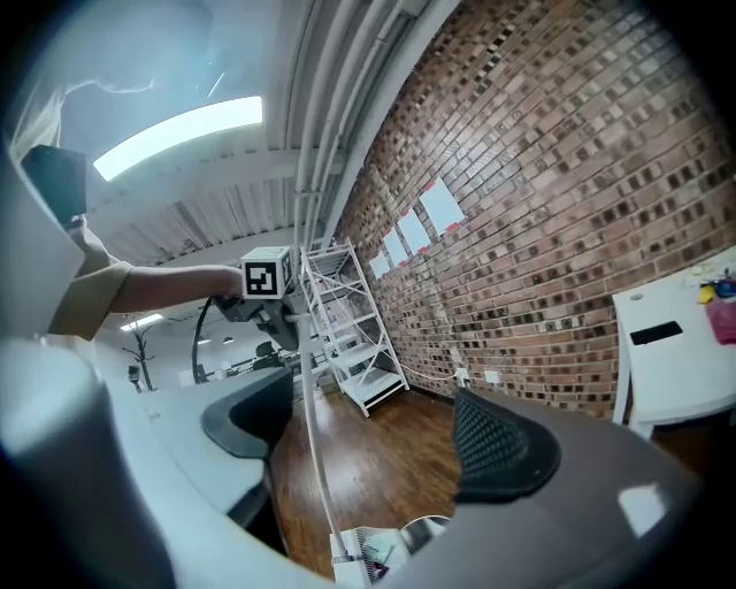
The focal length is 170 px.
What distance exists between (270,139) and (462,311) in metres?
2.286

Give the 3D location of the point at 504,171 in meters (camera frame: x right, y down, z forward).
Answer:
(0.610, -0.532, 0.582)

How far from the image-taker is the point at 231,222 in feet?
6.935

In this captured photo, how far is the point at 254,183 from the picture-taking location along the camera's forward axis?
1.712m

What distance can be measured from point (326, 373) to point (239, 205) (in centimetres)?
293.9

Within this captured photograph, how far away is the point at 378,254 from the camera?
65.75 inches

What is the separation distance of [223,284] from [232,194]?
2.362 meters

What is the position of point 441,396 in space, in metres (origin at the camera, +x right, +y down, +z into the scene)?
(0.667, 0.994, 1.409)

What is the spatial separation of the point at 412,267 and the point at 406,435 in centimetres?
136.6

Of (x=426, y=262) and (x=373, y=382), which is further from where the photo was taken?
(x=373, y=382)

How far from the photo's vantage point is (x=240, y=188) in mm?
1661

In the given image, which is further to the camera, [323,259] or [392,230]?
[323,259]

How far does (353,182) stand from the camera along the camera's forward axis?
1.664 meters

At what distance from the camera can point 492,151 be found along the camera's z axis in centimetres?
57.9

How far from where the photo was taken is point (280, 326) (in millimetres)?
284

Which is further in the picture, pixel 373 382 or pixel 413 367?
pixel 373 382

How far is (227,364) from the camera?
2.933 metres
